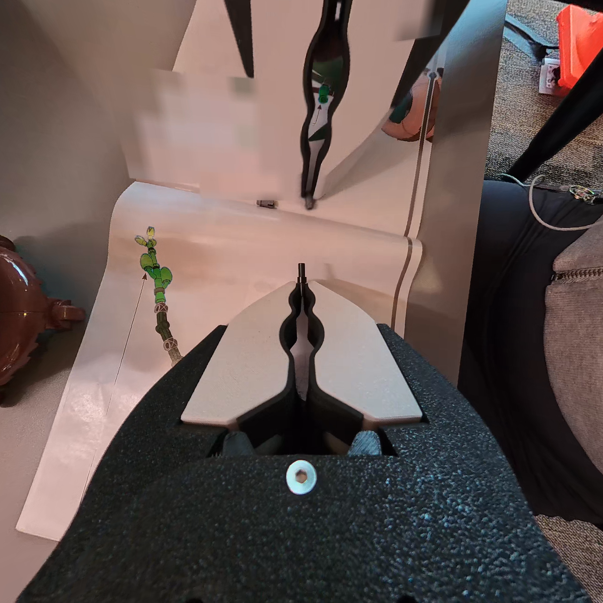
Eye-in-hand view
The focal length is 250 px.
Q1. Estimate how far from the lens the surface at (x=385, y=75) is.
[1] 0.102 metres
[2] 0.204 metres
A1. 1

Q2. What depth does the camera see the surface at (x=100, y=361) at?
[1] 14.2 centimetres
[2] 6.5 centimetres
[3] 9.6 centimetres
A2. 1

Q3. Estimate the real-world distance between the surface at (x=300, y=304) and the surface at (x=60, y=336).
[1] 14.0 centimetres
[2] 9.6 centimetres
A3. 1

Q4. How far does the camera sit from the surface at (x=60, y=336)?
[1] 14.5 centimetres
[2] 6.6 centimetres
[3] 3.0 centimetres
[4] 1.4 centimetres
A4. 1

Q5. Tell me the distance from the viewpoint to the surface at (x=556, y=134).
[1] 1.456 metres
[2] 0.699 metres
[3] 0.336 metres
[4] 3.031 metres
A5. 3

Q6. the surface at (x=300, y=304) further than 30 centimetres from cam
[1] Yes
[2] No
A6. 2

